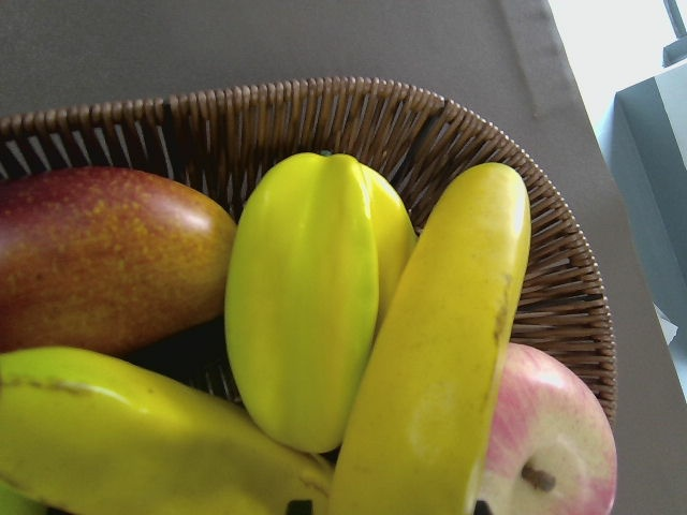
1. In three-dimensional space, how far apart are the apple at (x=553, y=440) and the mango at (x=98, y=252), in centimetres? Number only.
14.1
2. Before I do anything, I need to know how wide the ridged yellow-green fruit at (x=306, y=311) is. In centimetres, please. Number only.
4.6
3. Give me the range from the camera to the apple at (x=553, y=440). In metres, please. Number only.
0.146
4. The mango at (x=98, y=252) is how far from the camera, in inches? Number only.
5.3
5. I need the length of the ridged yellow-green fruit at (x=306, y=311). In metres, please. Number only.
0.081
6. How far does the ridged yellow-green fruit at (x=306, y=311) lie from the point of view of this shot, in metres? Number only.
0.129
